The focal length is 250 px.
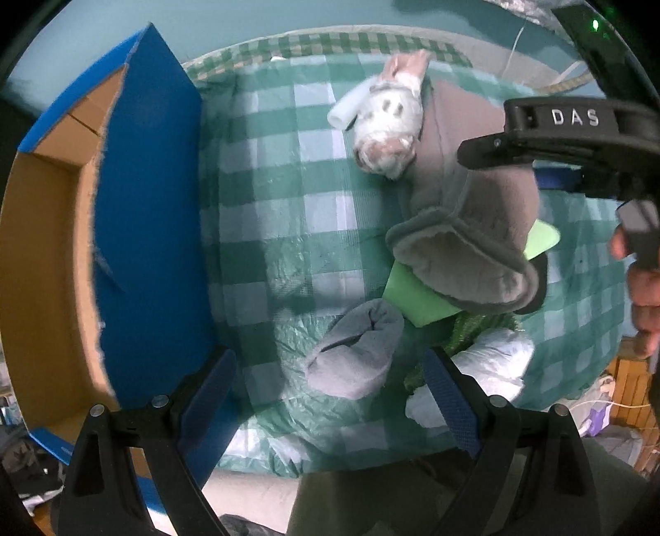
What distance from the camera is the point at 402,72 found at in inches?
5.31

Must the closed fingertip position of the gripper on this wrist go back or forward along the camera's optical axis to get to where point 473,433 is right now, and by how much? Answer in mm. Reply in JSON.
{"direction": "back", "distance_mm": 73}

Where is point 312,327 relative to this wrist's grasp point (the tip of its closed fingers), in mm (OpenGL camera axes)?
(-11, 0, -43)

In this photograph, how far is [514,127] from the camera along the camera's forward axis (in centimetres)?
6.3

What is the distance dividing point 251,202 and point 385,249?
0.343ft

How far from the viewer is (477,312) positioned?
0.141 meters

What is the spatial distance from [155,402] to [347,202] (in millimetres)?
166

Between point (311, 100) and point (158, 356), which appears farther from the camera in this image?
point (311, 100)

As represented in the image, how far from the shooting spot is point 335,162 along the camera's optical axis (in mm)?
178

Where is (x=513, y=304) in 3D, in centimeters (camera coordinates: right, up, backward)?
(10.1, -1.5, -11.1)

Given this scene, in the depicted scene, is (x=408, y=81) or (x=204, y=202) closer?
(x=408, y=81)

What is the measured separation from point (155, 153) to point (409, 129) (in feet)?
0.515

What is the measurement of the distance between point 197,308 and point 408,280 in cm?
14.7

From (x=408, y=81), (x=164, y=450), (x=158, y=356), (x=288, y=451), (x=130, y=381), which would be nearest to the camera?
(x=164, y=450)

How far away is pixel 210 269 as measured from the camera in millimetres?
173

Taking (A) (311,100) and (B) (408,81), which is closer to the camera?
(B) (408,81)

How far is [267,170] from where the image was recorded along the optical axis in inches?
6.98

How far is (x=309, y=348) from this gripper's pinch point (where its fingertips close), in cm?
4.6

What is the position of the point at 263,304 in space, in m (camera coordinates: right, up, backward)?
(-0.045, -0.019, -0.173)

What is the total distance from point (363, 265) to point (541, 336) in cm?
19.0

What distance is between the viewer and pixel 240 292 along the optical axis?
17.3cm

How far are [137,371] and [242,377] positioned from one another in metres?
0.100

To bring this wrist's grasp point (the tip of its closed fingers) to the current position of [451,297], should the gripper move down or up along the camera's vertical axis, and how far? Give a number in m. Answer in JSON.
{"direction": "up", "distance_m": 0.022}

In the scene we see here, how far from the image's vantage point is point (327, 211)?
17.7 cm

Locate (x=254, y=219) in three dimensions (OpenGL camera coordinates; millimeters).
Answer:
(-54, 42, -176)

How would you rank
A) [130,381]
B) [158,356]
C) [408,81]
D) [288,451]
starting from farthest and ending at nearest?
1. [288,451]
2. [408,81]
3. [158,356]
4. [130,381]

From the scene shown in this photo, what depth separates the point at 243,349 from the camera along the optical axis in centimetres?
17.1
